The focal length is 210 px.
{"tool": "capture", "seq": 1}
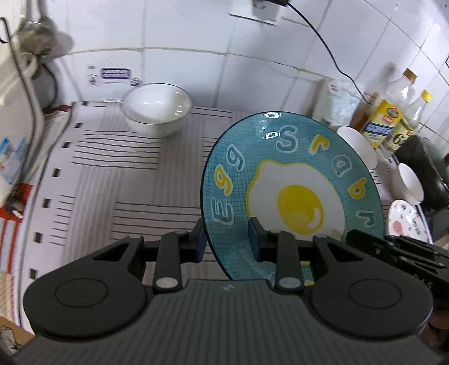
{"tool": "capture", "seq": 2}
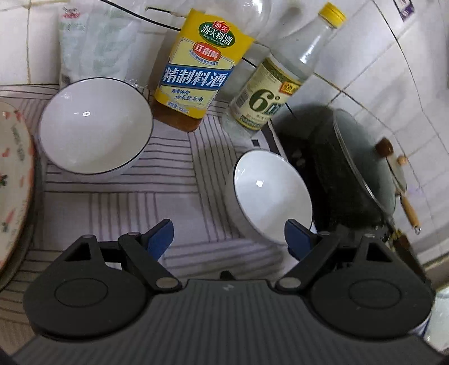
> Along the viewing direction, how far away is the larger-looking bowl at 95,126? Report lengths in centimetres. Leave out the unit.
19.7
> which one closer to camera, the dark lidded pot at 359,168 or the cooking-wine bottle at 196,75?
cooking-wine bottle
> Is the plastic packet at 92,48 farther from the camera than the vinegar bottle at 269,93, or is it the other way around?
vinegar bottle
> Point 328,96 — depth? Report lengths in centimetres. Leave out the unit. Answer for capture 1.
38.5
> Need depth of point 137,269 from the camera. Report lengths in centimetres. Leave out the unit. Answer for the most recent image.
6.8
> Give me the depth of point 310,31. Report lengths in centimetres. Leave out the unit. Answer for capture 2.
19.9
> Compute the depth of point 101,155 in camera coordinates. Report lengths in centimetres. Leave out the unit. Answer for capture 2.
20.6
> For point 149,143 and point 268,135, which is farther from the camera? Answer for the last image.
point 268,135
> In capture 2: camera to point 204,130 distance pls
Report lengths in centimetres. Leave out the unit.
31.1
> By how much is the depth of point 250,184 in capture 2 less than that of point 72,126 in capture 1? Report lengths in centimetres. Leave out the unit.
6.4
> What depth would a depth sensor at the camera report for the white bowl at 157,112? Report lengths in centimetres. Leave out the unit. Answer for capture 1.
37.3
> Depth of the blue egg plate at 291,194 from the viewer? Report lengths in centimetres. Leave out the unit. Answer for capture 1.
19.9
